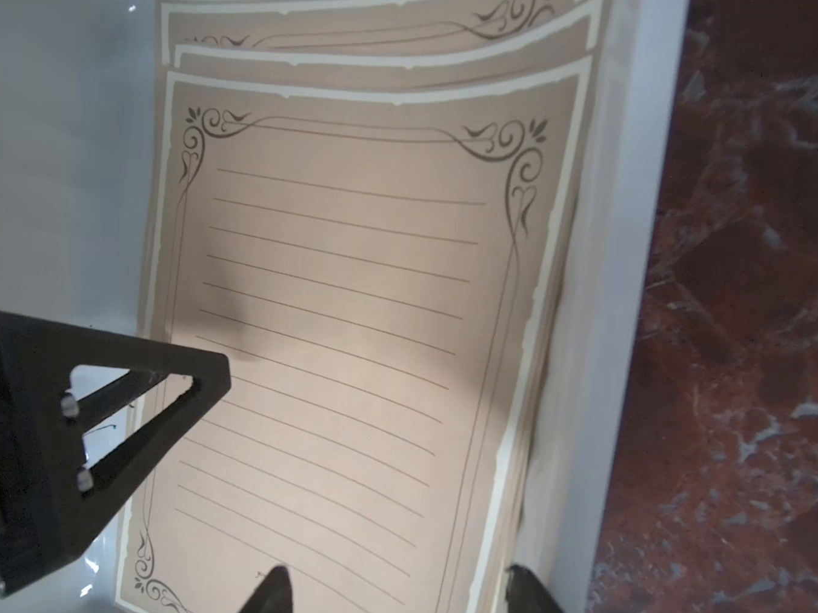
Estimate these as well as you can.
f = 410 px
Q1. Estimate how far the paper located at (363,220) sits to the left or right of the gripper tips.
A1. 1.5cm left

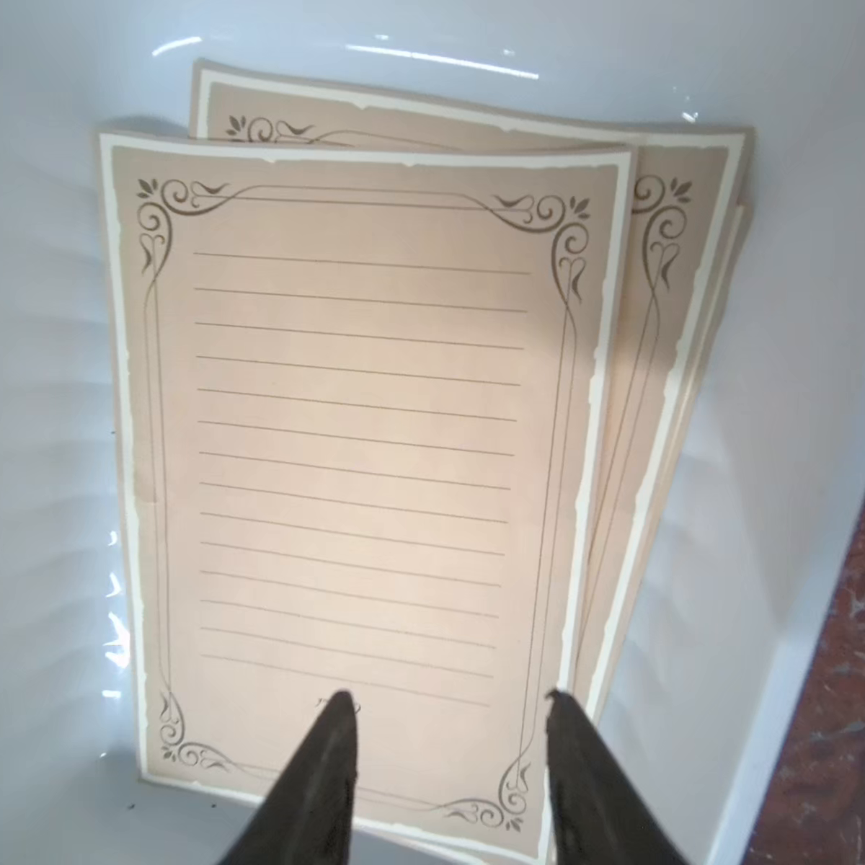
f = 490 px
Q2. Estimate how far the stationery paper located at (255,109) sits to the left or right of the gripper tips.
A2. 7.0cm left

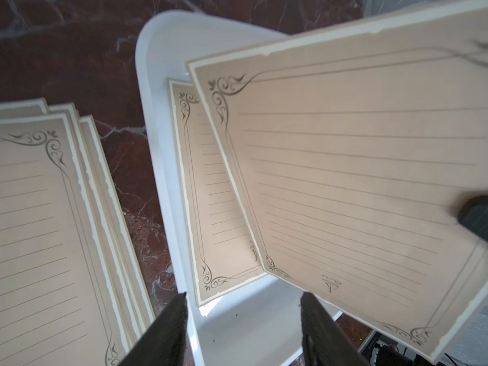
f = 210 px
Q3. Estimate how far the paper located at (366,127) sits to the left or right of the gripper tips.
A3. 6.3cm right

